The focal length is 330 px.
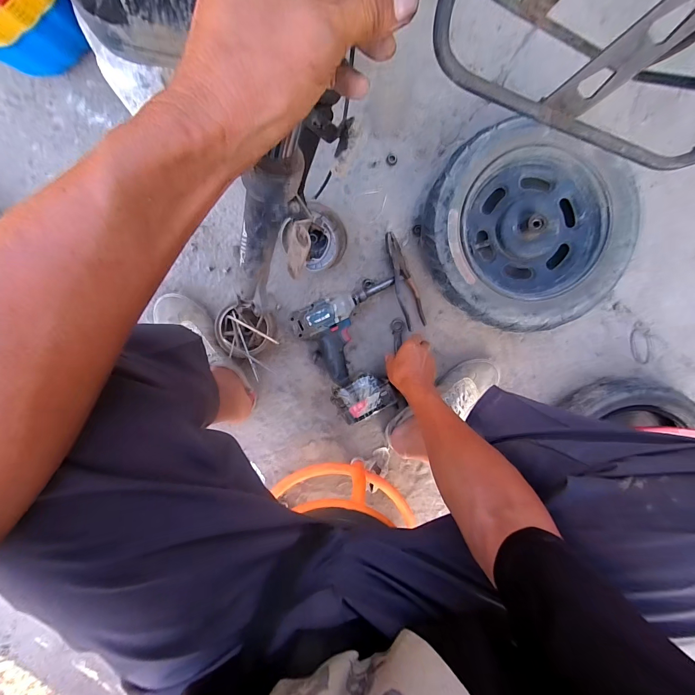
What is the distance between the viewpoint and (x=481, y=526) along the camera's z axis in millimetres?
345

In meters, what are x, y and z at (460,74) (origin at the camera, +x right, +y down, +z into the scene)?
(0.058, -0.139, 0.170)

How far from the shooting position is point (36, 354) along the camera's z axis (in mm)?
135

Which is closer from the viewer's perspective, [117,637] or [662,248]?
[117,637]

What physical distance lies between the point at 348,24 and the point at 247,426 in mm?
665

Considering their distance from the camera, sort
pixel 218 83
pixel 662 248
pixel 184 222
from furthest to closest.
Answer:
pixel 662 248
pixel 184 222
pixel 218 83

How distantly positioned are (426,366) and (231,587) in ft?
1.34

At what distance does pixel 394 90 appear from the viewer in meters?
0.62

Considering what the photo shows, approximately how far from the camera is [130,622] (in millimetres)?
244

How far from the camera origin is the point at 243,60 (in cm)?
14.7

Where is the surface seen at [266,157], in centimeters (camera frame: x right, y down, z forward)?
(-5.8, -13.5, 23.7)

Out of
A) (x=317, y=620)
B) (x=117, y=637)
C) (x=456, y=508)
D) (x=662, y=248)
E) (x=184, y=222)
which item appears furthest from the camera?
(x=662, y=248)

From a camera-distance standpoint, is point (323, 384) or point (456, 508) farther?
point (323, 384)

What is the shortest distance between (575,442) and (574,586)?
18.4cm

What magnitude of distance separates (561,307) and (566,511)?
1.307 feet

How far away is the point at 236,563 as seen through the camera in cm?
31.8

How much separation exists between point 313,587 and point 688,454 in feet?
1.28

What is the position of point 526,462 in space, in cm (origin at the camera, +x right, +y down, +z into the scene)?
(22.2, 14.3, 41.4)

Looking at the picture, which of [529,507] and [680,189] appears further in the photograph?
[680,189]

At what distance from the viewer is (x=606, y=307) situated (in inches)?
27.79

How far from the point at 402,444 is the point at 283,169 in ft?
1.79

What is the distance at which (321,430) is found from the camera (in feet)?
2.35

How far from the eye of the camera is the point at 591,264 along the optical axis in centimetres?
61.8
